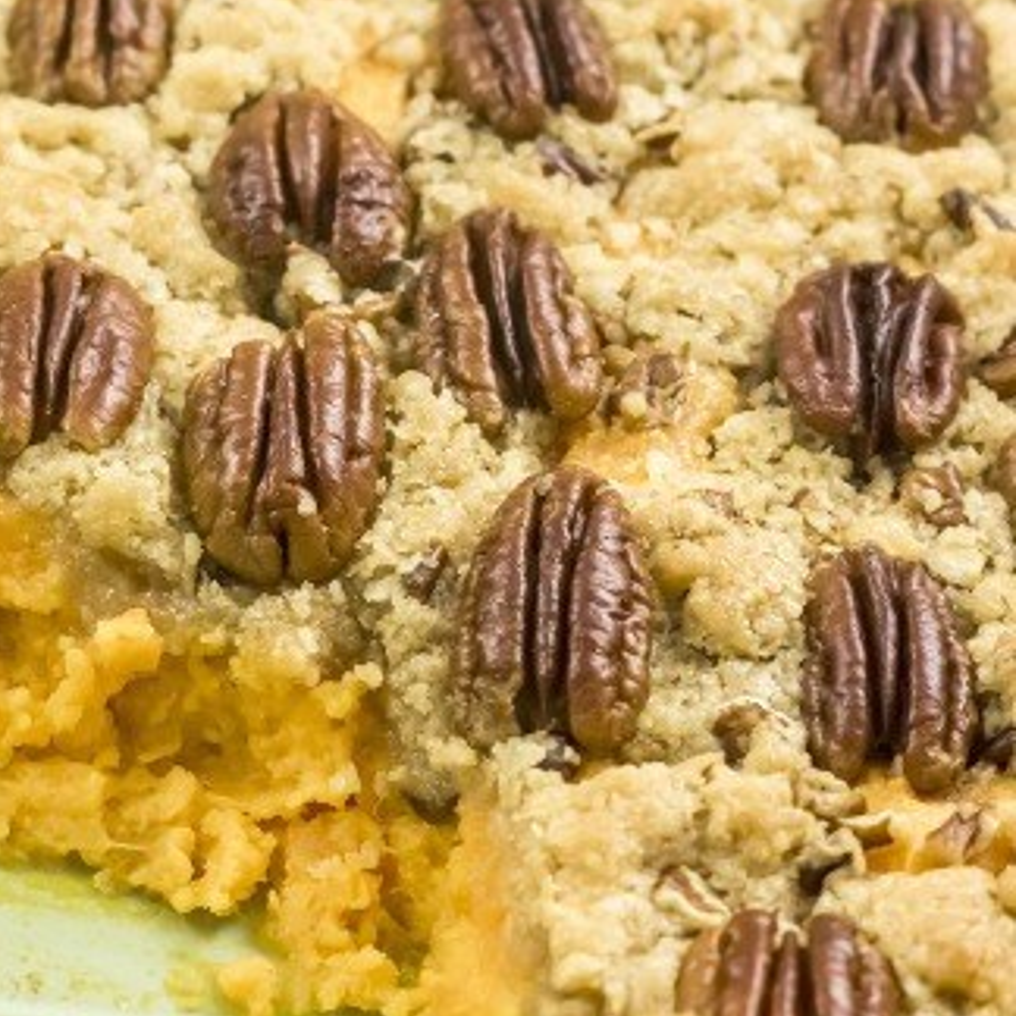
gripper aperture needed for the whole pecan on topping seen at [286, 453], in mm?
19 mm

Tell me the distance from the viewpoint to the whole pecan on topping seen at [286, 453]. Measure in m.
0.492 m

